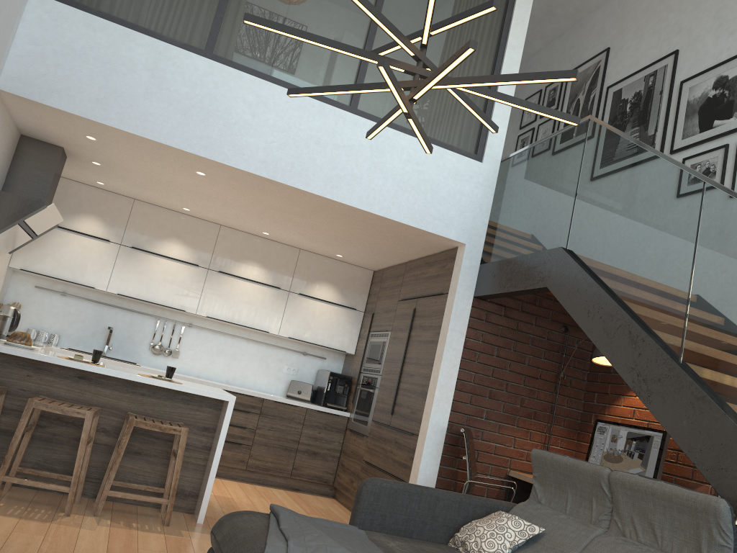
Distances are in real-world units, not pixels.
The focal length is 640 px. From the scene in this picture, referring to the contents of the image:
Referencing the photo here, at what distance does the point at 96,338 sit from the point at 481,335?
380 centimetres

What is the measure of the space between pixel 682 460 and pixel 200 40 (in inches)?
175

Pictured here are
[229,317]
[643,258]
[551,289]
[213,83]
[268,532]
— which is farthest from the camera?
[229,317]

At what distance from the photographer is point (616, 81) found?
20.3 ft

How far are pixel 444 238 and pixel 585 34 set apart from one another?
344 cm

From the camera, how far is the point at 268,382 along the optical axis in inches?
270

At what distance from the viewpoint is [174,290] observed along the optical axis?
6.31 meters

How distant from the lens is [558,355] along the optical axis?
209 inches

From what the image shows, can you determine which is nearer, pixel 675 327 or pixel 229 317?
pixel 675 327

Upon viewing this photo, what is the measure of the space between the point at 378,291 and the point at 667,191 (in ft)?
12.0

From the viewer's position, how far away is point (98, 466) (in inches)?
167

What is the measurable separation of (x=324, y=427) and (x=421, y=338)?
1.68m

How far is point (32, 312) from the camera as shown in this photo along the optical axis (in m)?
6.14

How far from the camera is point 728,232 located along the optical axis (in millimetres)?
3014

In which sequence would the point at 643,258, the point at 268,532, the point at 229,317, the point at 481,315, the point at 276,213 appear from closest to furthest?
the point at 268,532, the point at 643,258, the point at 481,315, the point at 276,213, the point at 229,317

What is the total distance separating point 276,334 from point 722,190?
453 centimetres

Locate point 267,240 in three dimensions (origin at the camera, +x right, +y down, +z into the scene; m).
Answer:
(-1.06, -0.37, 6.68)

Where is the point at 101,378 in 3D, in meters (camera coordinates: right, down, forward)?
(-1.80, 0.69, 4.31)

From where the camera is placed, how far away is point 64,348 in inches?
229

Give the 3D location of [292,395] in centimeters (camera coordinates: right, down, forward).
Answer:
(-80, 126, 676)

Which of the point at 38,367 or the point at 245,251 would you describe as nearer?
the point at 38,367

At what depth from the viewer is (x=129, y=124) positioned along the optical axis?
14.1ft

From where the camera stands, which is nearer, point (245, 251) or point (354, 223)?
point (354, 223)
